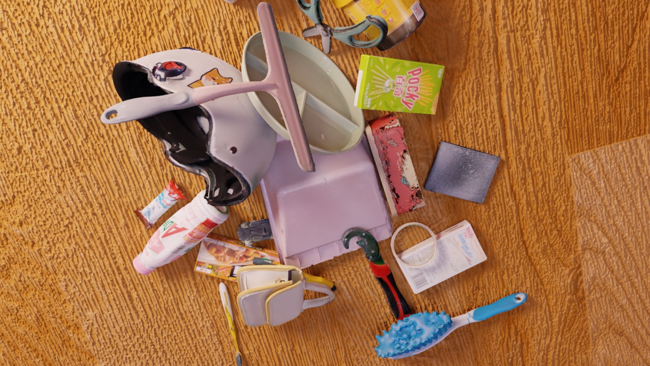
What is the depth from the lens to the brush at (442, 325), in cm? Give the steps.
Opposite edges: (383, 358), (520, 293)
Physical size parallel to the image plane ≈ 30.1 cm
Apparent size = sqrt((520 - 383)^2 + (358 - 293)^2) = 152 px
Focal length ≈ 470 px
Distance = focal length * physical size / apparent size = 470 * 30.1 / 152 = 93.1 cm
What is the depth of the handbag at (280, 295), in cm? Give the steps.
Opposite edges: (237, 296), (334, 296)
Physical size parallel to the image plane ≈ 17.8 cm
Apparent size = 334 - 237 = 97 px
Distance = focal length * physical size / apparent size = 470 * 17.8 / 97 = 86.2 cm
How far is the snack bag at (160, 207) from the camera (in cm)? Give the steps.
Opposite edges: (141, 221), (178, 188)
Physical size parallel to the image plane ≈ 9.1 cm
Apparent size = sqrt((178 - 141)^2 + (221 - 188)^2) = 50 px
Distance = focal length * physical size / apparent size = 470 * 9.1 / 50 = 85.5 cm
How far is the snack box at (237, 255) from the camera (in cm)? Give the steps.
Opposite edges: (201, 242), (280, 263)
Physical size parallel to the image plane ≈ 15.6 cm
Apparent size = sqrt((280 - 201)^2 + (263 - 242)^2) = 82 px
Distance = focal length * physical size / apparent size = 470 * 15.6 / 82 = 89.4 cm
